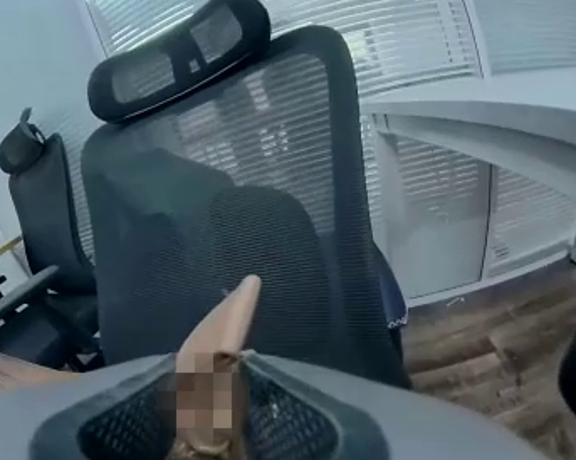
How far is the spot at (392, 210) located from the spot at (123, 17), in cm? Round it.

Approximately 99 cm.

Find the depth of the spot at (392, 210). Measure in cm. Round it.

Approximately 76 cm.

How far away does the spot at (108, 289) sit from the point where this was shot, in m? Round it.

I'd estimate 0.34 m.

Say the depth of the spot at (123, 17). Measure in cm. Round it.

51 cm from the camera.

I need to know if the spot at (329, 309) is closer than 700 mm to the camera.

yes

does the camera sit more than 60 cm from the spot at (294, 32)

no

